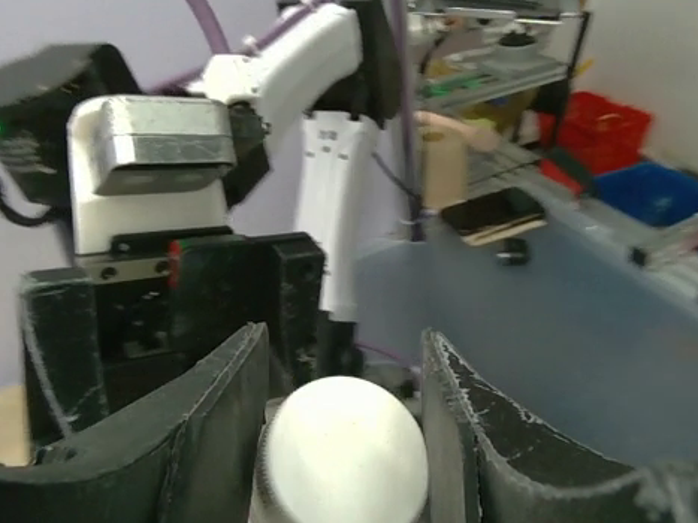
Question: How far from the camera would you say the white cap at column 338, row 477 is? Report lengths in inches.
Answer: 4.7 in.

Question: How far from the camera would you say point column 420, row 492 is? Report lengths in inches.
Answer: 4.7 in.

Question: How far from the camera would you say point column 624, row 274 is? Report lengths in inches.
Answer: 30.5 in.

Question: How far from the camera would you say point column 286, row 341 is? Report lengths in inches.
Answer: 9.7 in.

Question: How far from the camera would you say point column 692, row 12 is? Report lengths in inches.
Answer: 87.3 in.

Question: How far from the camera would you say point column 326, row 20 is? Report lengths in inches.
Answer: 17.8 in.

